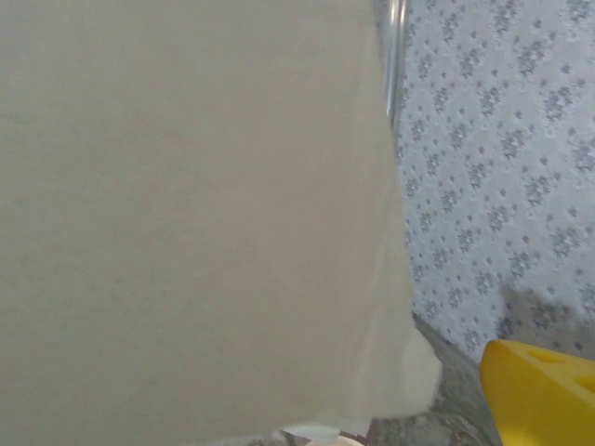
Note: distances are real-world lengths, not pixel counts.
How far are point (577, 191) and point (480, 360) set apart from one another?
376 millimetres

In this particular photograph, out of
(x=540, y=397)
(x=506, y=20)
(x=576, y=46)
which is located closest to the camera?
(x=540, y=397)

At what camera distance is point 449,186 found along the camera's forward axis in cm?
73.3

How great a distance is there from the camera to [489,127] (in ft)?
2.070

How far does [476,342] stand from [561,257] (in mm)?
256

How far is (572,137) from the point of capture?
512 mm

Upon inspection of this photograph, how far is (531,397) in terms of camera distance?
80 mm

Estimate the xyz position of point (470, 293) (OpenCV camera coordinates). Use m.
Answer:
(0.342, 0.138, 0.717)

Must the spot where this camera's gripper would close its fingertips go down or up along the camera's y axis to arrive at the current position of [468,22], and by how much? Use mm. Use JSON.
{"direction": "up", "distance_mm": 395}

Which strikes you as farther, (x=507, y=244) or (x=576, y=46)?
(x=507, y=244)

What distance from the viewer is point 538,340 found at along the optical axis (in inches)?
23.44

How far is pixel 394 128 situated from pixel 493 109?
270 millimetres

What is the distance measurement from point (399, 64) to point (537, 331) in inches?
23.60

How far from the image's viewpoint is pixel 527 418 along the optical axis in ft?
0.266

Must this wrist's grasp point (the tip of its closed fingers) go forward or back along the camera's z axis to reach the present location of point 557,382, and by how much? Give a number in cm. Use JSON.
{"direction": "back", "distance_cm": 2.5}

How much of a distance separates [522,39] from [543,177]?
8.53 inches

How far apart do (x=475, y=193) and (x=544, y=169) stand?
136 millimetres

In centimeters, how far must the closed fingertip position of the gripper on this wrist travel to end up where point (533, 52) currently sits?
64.7

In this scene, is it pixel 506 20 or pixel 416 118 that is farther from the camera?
pixel 416 118

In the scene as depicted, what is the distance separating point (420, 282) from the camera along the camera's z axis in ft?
2.795

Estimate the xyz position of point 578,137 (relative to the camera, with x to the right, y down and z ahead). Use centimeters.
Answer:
(39.3, -12.1, 50.4)

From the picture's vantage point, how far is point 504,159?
0.613 metres

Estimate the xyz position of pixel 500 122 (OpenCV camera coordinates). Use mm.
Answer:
(342, -172, 609)

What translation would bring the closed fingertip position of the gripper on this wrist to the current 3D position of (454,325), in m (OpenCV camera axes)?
(0.329, 0.182, 0.674)

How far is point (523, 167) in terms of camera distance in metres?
0.583

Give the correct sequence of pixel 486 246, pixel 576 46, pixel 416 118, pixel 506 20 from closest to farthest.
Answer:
pixel 576 46, pixel 506 20, pixel 486 246, pixel 416 118

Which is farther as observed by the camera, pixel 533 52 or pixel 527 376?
pixel 533 52
